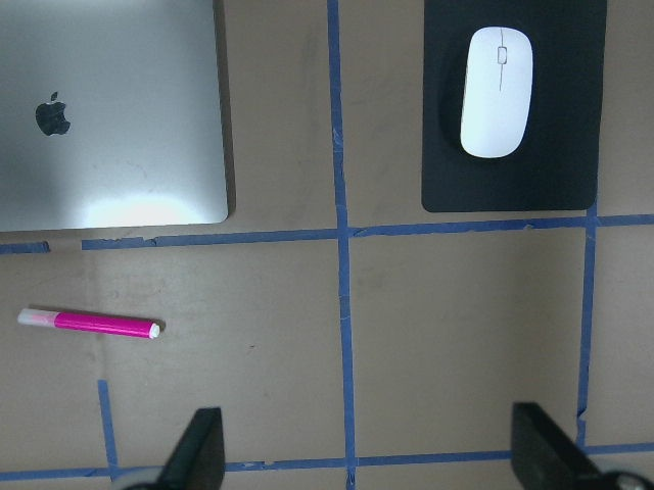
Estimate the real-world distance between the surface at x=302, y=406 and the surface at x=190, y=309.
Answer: about 5.9 inches
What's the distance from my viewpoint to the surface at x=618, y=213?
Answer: about 17.9 inches
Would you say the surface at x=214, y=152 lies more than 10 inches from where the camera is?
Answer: yes
